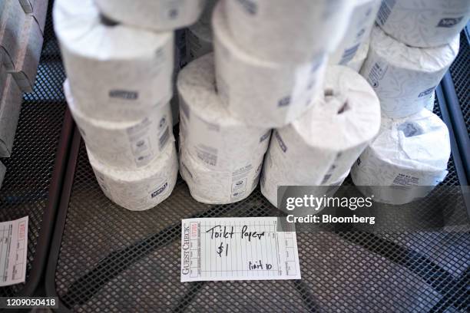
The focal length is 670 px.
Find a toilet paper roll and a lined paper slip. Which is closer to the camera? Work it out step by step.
Toilet paper roll: at (325, 135), depth: about 68.0 cm
Lined paper slip: at (238, 249), depth: about 79.7 cm
Compare the depths: 68.0 < 79.7
Closer to the camera: toilet paper roll
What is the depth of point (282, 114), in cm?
66.5
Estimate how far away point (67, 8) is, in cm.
63.5
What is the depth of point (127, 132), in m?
0.673
